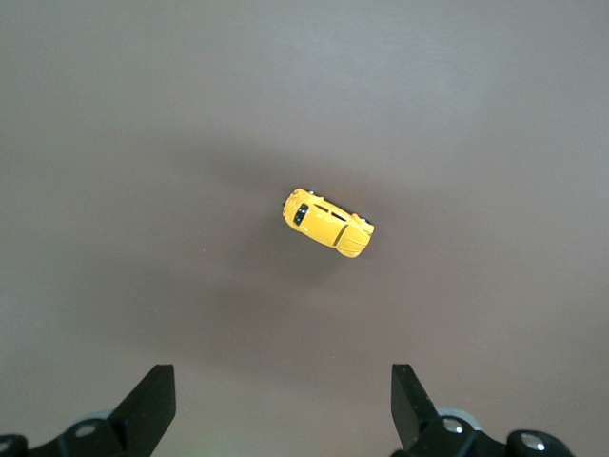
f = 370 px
the yellow beetle car seen at column 327, row 222 from gripper fingertips ... 25.1cm.
